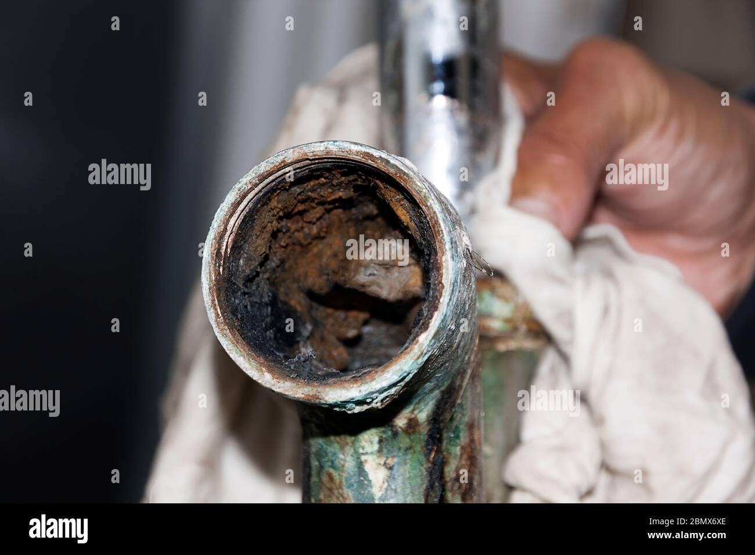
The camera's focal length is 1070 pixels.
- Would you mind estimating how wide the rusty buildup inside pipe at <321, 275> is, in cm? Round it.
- 4 centimeters
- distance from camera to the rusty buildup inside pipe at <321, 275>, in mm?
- 210 millimeters
